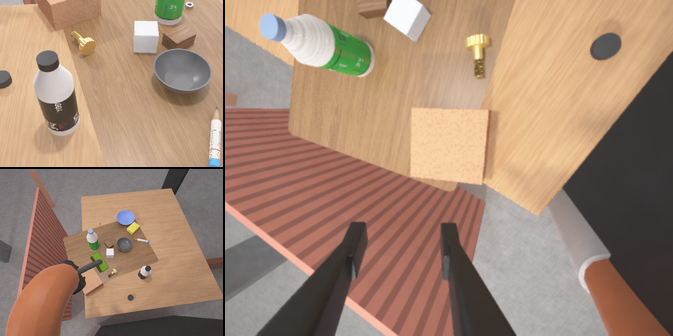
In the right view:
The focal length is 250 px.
Which sits closer to the camera, the bottle at 319,44 or the bolt at 477,47, in this frame? Answer in a sentence.
For the bottle at 319,44 versus the bolt at 477,47, closer to the camera is the bottle.
is the cap at 605,47 closer than 310 mm to the camera
No
Is the block at 408,17 set back farther from the camera than point 312,42?
Yes
How far away does point 630,182 sit from the point where this was shot? Tell me briefly.
Point 630,182 lies at roughly 525 mm from the camera.
I'd like to know the distance between the cap at 605,47 and the bolt at 477,47. Answer in a sentence.
The distance of the cap at 605,47 from the bolt at 477,47 is about 186 mm.
From this vantage point, how far off is the box at 450,143? Answer in a sentence.
In this image, the depth of the box at 450,143 is roughly 411 mm.
how far away is point 438,157 from the camera in this shot
Tell me briefly.
The camera is separated from point 438,157 by 421 mm.
